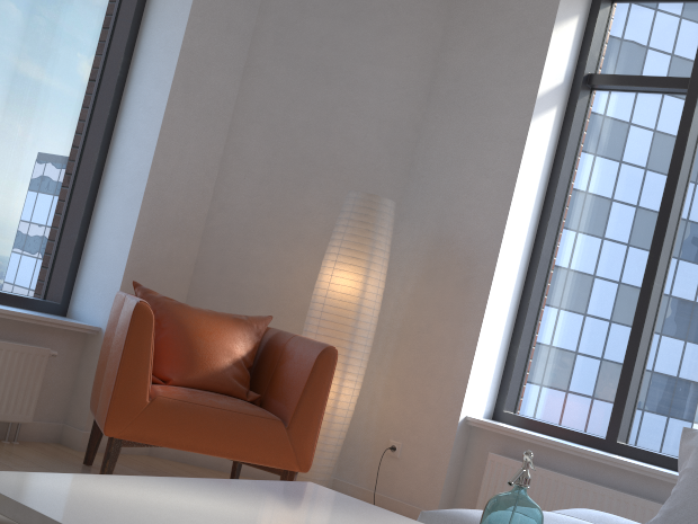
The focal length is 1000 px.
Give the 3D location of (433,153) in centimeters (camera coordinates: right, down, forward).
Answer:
(45, -57, 535)

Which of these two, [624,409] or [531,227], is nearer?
[624,409]

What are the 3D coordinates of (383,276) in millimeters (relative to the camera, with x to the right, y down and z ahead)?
(169, 73, 4915)

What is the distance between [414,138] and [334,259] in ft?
3.16

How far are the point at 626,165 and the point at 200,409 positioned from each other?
263 centimetres

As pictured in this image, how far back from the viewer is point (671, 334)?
4894 mm

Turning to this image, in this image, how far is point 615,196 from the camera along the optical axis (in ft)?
17.1

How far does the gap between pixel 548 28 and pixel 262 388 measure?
2321 mm

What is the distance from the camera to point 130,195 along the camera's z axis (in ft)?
16.2

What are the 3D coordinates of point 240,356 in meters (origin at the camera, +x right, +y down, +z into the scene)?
(-0.47, 0.41, 4.34)

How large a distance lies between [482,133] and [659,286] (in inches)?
46.5

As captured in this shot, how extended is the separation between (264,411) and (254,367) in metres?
0.56

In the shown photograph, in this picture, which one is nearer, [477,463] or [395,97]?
[477,463]

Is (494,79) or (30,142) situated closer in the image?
(30,142)

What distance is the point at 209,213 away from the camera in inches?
206

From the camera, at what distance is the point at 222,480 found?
237 centimetres

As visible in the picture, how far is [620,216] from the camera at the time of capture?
5167mm

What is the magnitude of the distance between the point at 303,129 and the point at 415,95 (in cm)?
64

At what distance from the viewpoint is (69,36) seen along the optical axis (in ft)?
16.3

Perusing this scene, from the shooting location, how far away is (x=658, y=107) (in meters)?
5.17

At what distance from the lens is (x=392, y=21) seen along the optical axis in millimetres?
5426
